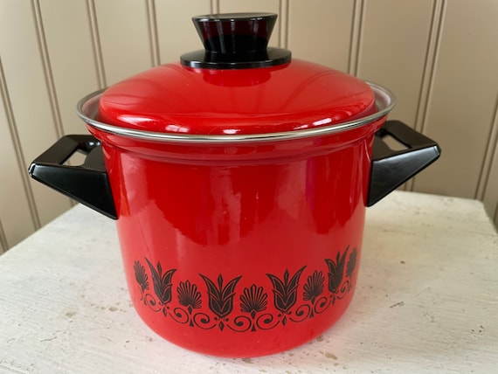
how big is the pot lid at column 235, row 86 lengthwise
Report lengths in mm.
I'd say 194 mm.

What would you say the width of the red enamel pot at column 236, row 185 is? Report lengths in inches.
Somewhere near 10.9 in.

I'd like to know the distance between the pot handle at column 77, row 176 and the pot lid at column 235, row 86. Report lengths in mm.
My estimate is 135 mm.

